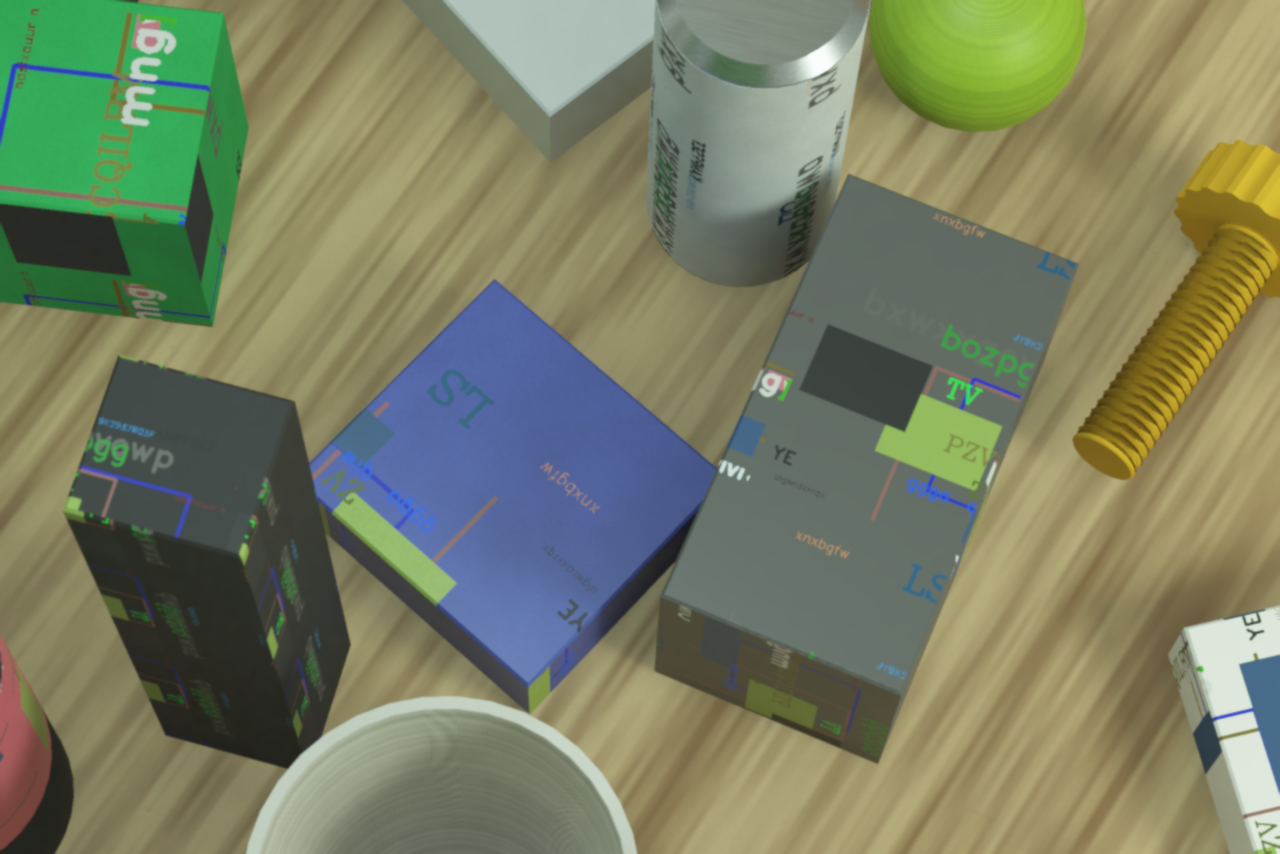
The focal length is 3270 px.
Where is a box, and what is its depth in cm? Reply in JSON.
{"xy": [860, 467], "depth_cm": 83.0}
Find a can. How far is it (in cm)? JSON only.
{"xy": [749, 130], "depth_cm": 82.2}
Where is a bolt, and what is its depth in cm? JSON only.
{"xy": [1199, 307], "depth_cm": 88.7}
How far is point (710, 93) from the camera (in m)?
0.810
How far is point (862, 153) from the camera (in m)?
0.937
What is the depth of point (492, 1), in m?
0.916
